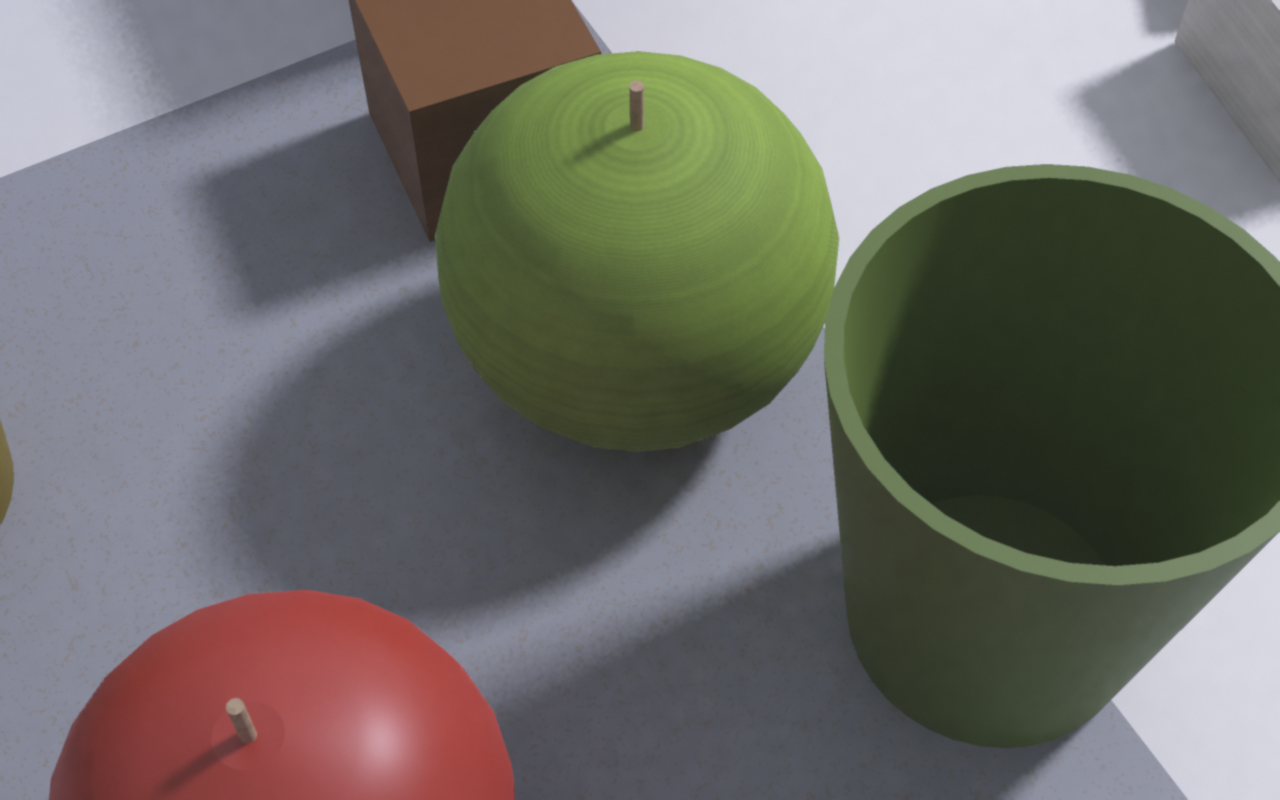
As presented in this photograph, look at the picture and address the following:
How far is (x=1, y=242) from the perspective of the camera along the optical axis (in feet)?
1.304

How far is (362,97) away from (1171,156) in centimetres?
18.8

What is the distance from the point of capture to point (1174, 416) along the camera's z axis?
0.315 meters

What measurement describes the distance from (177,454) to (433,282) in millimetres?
66

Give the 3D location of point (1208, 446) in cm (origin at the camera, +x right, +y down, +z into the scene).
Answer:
(9.8, 0.8, 30.8)

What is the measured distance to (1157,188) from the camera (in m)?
0.293

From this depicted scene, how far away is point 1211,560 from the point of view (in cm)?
25.5

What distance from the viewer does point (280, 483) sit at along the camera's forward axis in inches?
14.28

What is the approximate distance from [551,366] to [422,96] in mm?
75

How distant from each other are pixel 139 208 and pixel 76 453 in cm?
6.5

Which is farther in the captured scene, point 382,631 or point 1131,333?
point 1131,333

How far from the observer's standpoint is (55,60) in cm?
42.9

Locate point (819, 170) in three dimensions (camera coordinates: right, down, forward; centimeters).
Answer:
(3.4, -4.4, 34.0)

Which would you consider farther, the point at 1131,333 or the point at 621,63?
the point at 621,63

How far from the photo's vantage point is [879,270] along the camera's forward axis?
29.0cm

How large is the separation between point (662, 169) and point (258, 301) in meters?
0.115

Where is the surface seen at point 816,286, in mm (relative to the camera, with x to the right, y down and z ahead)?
(33, -21, 331)

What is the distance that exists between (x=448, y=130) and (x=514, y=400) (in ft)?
0.219

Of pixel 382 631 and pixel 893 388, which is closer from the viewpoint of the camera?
pixel 382 631

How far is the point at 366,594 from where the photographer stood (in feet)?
1.144

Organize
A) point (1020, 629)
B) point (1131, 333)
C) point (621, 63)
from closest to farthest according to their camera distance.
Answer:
point (1020, 629) → point (1131, 333) → point (621, 63)

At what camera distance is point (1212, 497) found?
306mm

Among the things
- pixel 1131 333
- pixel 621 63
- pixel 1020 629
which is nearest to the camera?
pixel 1020 629
